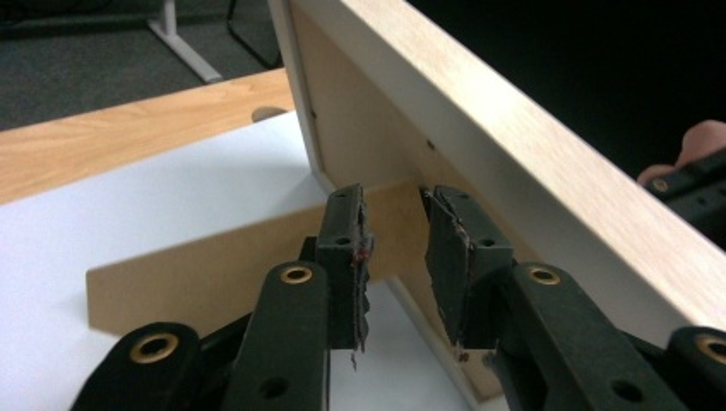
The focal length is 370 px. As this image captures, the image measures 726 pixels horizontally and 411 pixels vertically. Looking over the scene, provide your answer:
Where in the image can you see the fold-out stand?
(213, 264)

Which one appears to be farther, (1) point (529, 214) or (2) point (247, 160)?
(2) point (247, 160)

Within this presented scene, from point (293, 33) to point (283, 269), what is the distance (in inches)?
7.12

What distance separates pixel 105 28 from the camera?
4.661 ft

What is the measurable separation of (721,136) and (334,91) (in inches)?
7.33

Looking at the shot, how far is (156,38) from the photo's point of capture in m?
1.471

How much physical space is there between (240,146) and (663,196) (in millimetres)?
303

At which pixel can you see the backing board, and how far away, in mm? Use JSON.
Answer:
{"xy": [360, 136], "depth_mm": 206}

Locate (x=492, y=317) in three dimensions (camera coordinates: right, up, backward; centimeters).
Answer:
(2.8, -2.4, -7.8)

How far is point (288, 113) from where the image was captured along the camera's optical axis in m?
0.393

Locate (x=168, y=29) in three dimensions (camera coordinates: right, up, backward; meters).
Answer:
(-0.744, 0.676, -1.421)

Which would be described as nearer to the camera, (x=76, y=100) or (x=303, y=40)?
(x=303, y=40)

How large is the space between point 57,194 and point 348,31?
0.239 m

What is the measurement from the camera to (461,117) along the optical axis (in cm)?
10.5

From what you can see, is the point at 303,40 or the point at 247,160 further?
the point at 247,160

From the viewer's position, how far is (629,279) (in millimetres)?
80

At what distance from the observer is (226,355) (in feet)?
0.216

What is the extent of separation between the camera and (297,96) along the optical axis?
0.260m

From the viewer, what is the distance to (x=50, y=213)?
0.791ft
